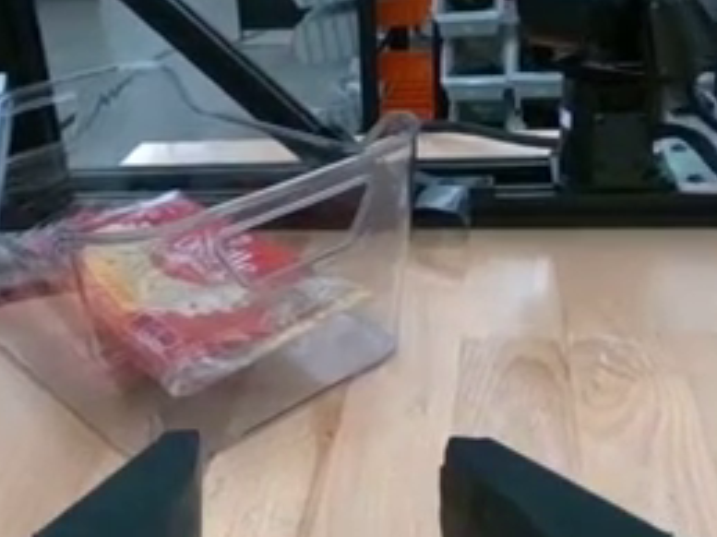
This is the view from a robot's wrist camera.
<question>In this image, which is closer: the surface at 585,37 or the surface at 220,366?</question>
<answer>The surface at 220,366.</answer>
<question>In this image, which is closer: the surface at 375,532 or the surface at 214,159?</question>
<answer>The surface at 375,532.</answer>
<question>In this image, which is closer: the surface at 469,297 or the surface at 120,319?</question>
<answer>The surface at 120,319.</answer>
